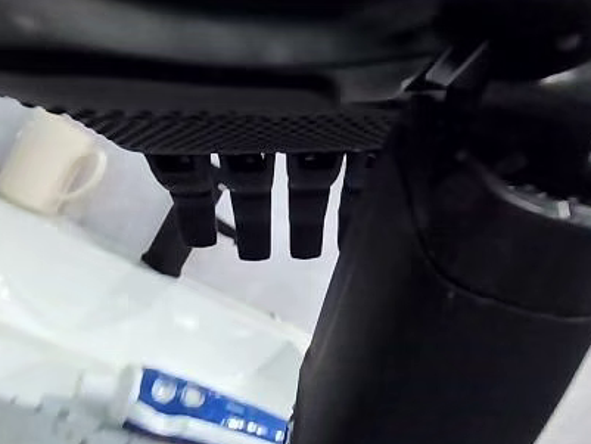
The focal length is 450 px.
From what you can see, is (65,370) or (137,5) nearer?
(137,5)

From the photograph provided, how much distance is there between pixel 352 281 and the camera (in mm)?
61

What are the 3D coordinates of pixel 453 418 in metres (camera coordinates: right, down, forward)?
(0.022, 0.027, 0.058)

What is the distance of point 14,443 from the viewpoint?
22.0 cm

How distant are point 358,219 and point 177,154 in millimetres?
62

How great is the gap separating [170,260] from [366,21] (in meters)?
0.640

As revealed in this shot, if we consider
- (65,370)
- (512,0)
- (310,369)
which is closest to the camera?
(512,0)

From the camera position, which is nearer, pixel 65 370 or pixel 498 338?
pixel 498 338

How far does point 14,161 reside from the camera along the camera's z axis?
1.952ft

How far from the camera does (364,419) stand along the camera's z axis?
60mm

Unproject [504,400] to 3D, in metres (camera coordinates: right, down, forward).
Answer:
(0.028, 0.023, 0.056)

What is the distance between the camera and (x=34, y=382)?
24.1 cm

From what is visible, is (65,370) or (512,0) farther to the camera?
(65,370)

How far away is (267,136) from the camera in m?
0.084

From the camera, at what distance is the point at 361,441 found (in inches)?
2.41

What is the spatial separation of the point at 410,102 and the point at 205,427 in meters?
0.254

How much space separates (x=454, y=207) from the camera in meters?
0.050

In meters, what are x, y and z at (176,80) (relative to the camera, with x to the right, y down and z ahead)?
(-0.014, -0.016, 0.057)

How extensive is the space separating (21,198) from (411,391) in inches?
24.62

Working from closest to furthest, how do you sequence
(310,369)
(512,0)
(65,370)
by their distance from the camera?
(512,0), (310,369), (65,370)

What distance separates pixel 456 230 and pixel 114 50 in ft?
0.140

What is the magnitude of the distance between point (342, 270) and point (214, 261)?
2.208 ft

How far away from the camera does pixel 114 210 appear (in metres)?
0.671
